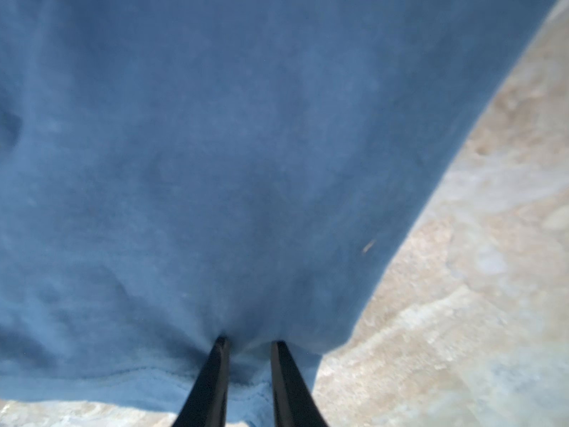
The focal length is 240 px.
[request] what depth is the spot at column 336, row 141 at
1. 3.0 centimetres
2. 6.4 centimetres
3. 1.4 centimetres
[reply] 2.
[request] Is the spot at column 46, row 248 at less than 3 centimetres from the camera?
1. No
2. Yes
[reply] 1.
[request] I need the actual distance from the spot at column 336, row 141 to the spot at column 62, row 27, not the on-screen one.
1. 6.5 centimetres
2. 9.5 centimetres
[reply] 1.
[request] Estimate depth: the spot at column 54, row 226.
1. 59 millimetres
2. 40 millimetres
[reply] 1.
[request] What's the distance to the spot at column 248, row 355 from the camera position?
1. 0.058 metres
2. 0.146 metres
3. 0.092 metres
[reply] 3.
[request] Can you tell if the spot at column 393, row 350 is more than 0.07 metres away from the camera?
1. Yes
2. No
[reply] 1.
